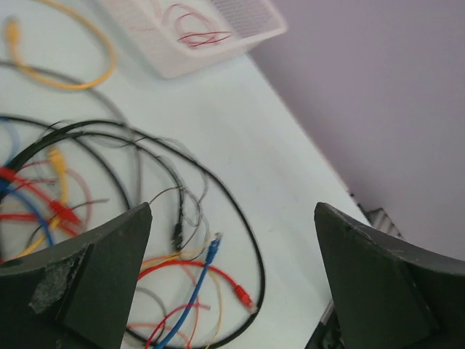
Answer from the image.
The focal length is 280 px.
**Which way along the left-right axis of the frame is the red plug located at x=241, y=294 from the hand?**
Right.

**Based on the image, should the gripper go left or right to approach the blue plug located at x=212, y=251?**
Left.

